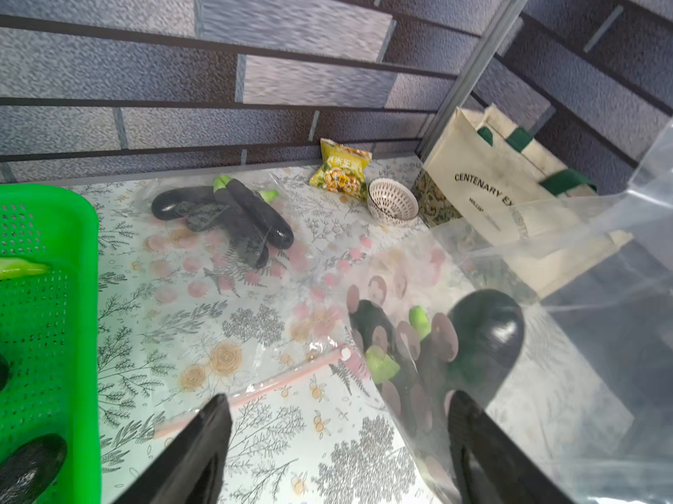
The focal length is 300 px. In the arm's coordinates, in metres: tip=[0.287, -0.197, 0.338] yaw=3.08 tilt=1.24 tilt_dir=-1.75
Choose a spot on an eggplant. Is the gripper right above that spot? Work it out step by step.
Eggplant: pixel (23, 476)
Spot straight below the gripper: (243, 497)
Error right in the image ≈ -0.183 m
Error up in the image ≈ 0.007 m
Image right, in the arm's axes = (cos(yaw), sin(yaw)) = (cos(3.08), sin(3.08)) = (-0.998, 0.062)
Image up, in the arm's axes = (-sin(yaw), cos(yaw)) = (-0.062, -0.998)
Move = error right * image right + error up * image up = -0.183 * (-0.998, 0.062) + 0.007 * (-0.062, -0.998) = (0.182, -0.018) m
New position = tip + move = (0.287, -0.197) + (0.182, -0.018) = (0.469, -0.215) m
Length of the move = sqrt(0.182^2 + (-0.018)^2) = 0.183 m
Lined up (within 0.02 m)? 0.183 >= 0.02, so no
